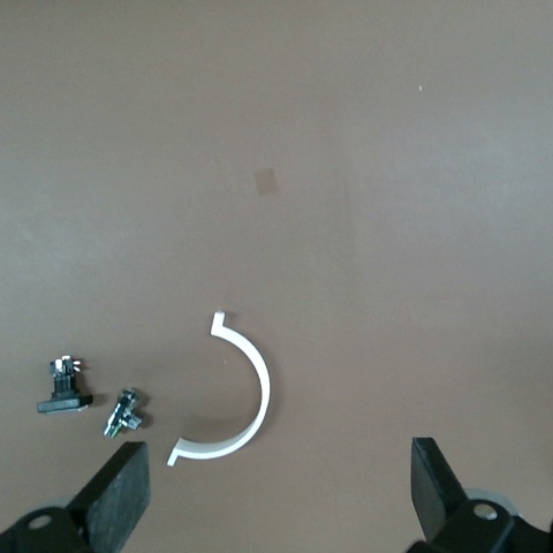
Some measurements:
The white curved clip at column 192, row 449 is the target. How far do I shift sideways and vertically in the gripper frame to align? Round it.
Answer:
0.13 m left; 0.17 m down
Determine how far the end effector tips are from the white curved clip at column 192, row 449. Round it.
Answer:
0.42 m
